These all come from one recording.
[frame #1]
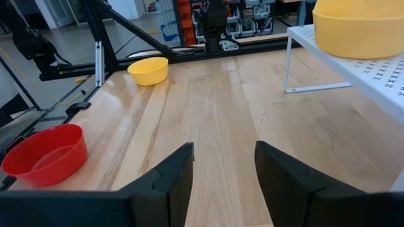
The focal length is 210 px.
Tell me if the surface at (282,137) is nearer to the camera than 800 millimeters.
Yes.

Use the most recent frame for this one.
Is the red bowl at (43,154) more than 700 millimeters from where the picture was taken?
No.

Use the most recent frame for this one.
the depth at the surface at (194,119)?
423 millimeters.

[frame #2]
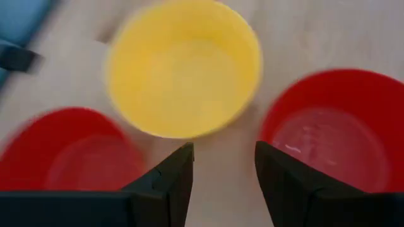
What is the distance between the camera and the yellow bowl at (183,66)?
199 millimeters.

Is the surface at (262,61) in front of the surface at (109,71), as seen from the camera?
No.

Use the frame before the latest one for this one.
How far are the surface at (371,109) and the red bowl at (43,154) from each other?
609 millimeters.

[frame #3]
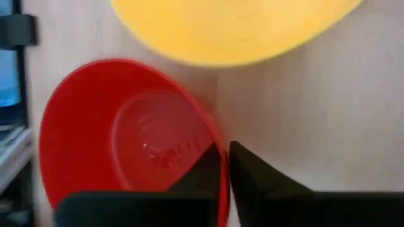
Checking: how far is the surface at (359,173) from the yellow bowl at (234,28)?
101 millimeters.

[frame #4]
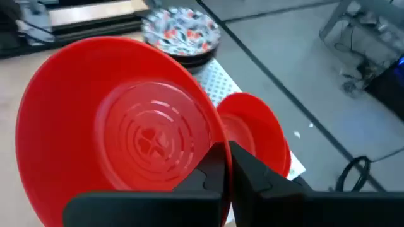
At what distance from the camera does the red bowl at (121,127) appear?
145 millimeters.

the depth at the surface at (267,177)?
66 millimeters.

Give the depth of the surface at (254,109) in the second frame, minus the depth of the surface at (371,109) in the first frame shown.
-187 millimeters.

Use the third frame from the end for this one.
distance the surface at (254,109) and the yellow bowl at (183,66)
79 millimeters.

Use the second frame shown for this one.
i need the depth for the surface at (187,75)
196 millimeters.

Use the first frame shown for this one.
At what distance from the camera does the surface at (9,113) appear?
2215 millimeters.

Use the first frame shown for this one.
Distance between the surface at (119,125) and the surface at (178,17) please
2550 millimeters.

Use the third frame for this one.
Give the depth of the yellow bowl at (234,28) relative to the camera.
112 millimeters.

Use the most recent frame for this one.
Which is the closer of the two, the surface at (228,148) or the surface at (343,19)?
The surface at (228,148).

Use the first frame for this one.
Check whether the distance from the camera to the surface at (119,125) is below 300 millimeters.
No.

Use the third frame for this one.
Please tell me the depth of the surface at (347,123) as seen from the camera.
105 millimeters.

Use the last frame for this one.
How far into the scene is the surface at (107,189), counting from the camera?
143 millimeters.

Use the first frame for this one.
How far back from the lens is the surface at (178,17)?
2647 millimeters.

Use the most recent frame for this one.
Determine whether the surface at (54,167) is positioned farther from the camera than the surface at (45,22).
No.

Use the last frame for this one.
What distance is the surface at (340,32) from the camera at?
2440 millimeters.

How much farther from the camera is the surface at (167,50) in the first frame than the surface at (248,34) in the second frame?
535 millimeters.

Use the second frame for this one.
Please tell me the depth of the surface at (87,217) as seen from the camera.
36 millimeters.

